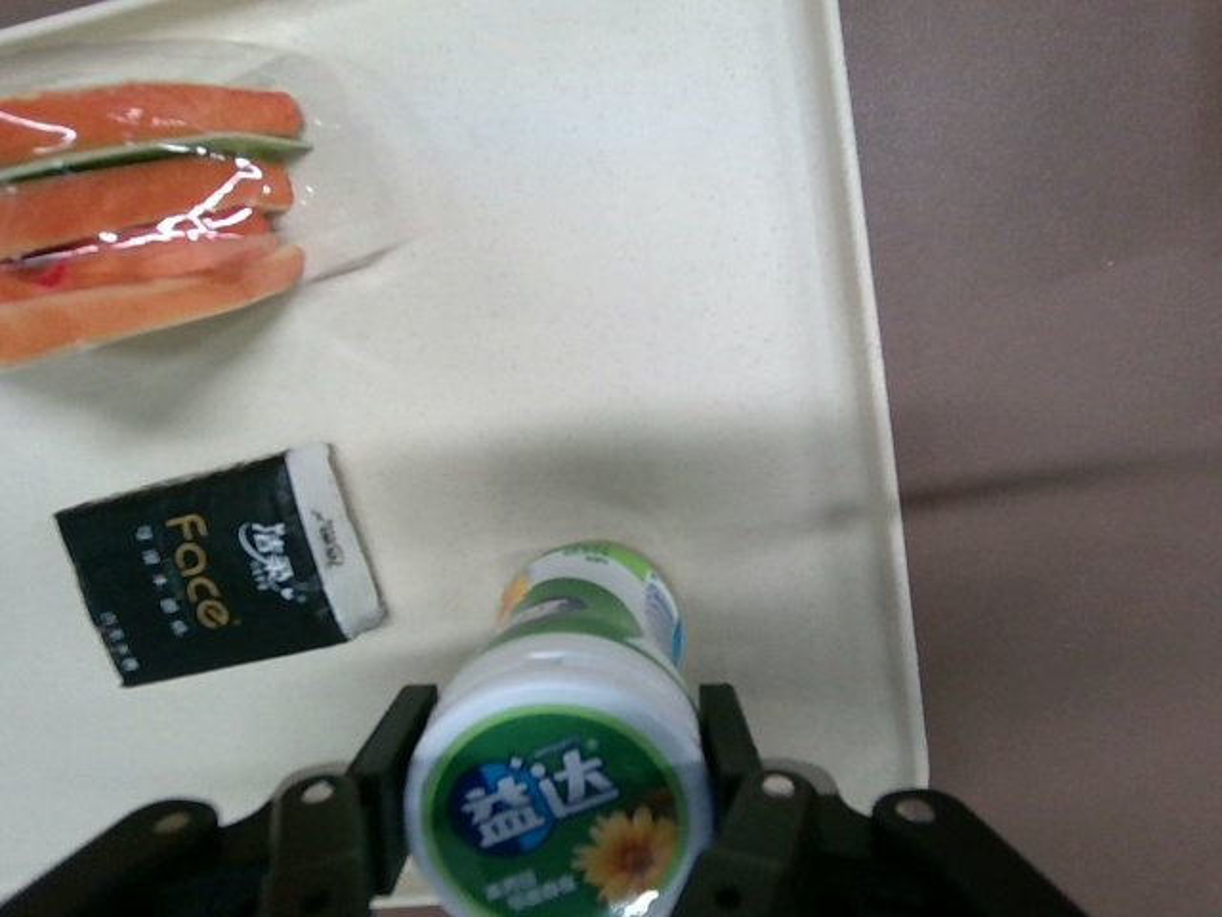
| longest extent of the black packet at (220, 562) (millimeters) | 75 |
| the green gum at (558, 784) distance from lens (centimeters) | 12.6 |
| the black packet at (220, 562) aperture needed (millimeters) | 52 |
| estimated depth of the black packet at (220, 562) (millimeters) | 193 |
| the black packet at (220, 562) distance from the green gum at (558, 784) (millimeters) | 119 |
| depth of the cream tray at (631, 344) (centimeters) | 19.8 |
